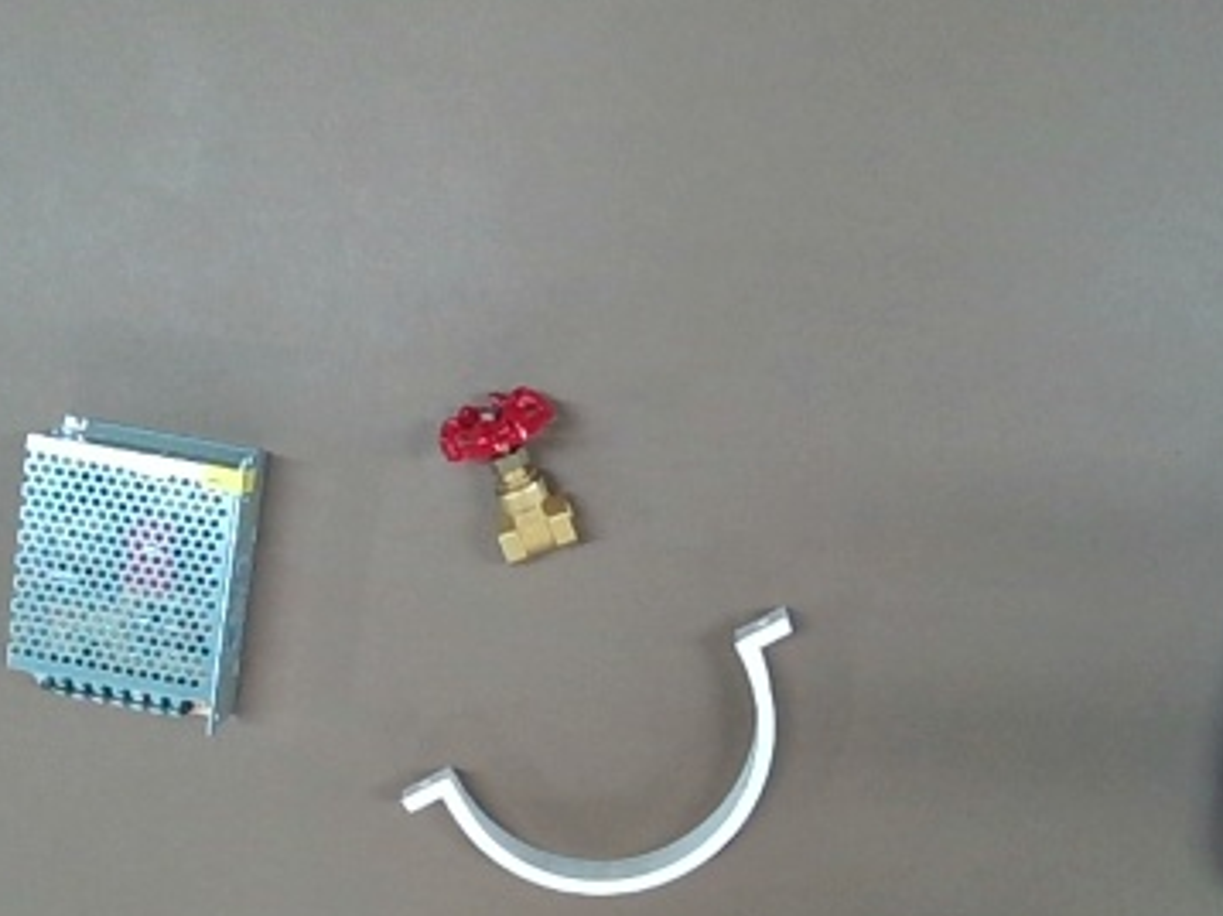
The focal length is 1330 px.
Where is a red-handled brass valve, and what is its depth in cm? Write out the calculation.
Position in the image: (493, 432)
Edges: (488, 400), (542, 551)
Span in the image = √((542 − 488)² + (551 − 400)²) = 160 px
Real span ≈ 7.2 cm
Depth = focal length × real span ÷ span in the image = 1330 × 7.2 ÷ 160 = 59.9 cm
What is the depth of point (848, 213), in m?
0.585
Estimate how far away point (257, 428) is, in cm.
61.8
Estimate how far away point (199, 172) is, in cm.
59.8
